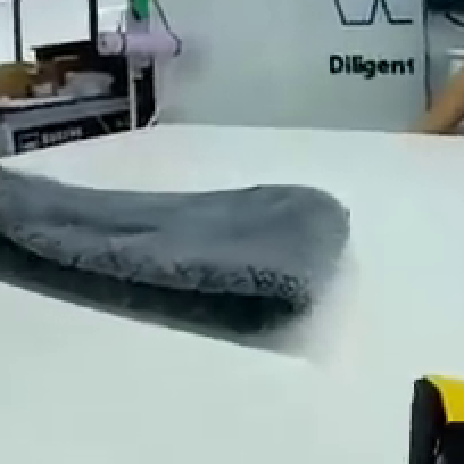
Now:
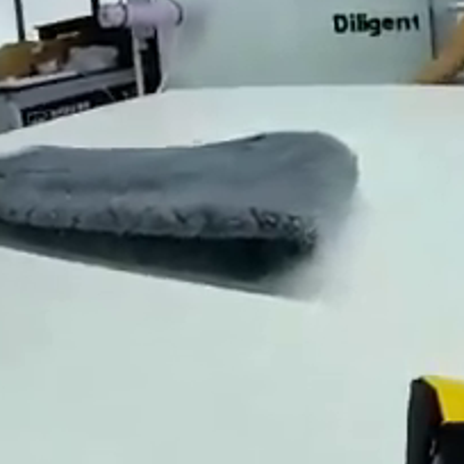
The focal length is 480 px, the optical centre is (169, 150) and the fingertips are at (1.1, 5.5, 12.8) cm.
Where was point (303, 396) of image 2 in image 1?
[295, 448]
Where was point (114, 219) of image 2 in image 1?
[114, 264]
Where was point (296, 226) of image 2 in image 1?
[291, 286]
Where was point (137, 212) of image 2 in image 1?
[137, 261]
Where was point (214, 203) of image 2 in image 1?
[213, 259]
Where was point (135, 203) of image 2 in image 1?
[134, 251]
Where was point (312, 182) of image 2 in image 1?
[306, 238]
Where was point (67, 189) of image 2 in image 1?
[64, 227]
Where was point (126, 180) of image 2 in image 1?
[124, 224]
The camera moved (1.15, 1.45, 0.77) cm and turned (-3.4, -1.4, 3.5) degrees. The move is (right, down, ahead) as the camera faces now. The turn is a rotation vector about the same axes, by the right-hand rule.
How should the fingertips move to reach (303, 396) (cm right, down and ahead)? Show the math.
Match in image 1: (295, 448)
Lens distortion: too large to triangulate
Depth by eye ≈ 17.5 cm
Right of the camera ≈ 5.6 cm
Down from the camera ≈ 10.3 cm
From the fingertips = (right, down, depth) - fingertips = (5.6, 10.3, 17.5) - (1.1, 5.5, 12.8) = (4.5, 4.8, 4.7) cm
Between the fingers? no
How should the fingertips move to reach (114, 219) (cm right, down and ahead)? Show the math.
Match in image 1: (114, 264)
Lens distortion: small
Without the rotation = (114, 264) rotated by (3.4, 1.4, -3.5) degrees = (133, 237)
Parallax in x = 133 - 114 = 19 px
Pixels from centre = 133 - 169 = -36 px
Depth = (focal length * move right - pixels from centre * move ahead) / parallax = (480 * 1.15 - (-36) * 0.77) / 19 = (552 - (-27.72)) / 19 = 579.72 / 19 = 30.5 cm
Right of the camera = (x - centre x) * depth / focal length = (114 - 169) * 30.5 / 480 = -3.5 cm
Down from the camera = (y - centre y) * depth / focal length = (219 - 150) * 30.5 / 480 = 4.4 cm
From the fingertips = (right, down, depth) - fingertips = (-3.5, 4.4, 30.5) - (1.1, 5.5, 12.8) = (-4.6, -1.1, 17.7) cm
Between the fingers? no
